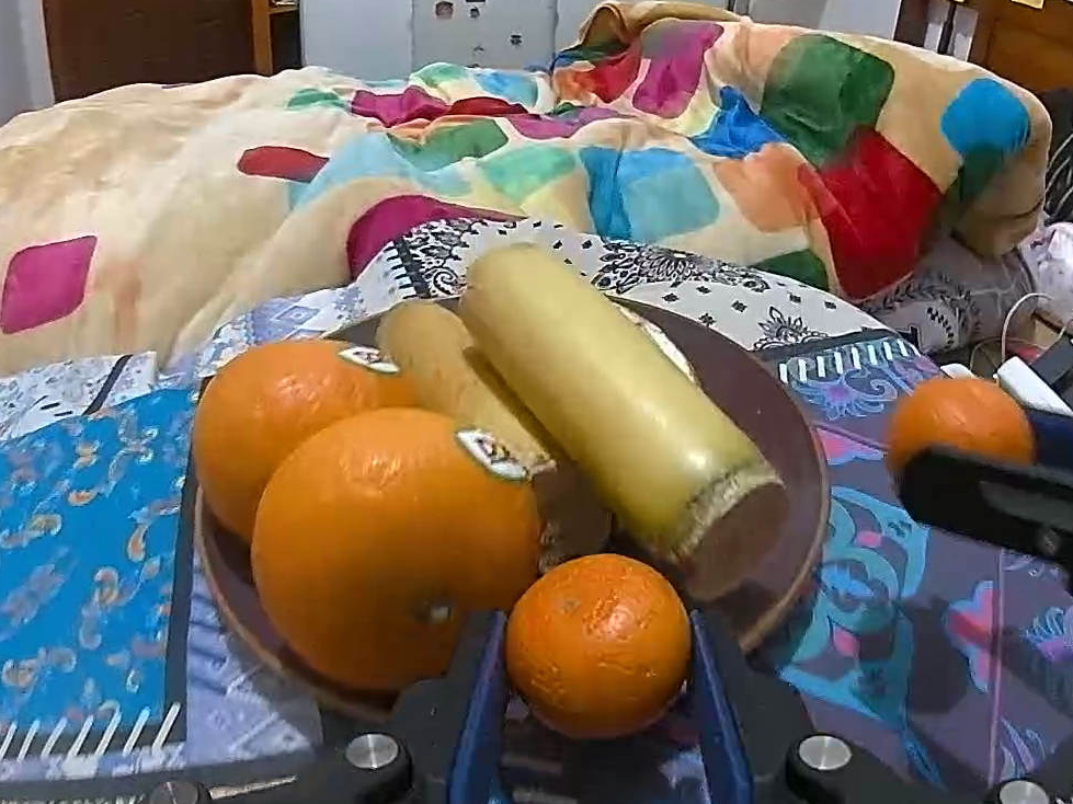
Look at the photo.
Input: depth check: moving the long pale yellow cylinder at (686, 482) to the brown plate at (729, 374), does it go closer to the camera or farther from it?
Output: farther
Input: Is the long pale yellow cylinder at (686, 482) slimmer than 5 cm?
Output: yes
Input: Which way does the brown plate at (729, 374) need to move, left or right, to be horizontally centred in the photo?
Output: left
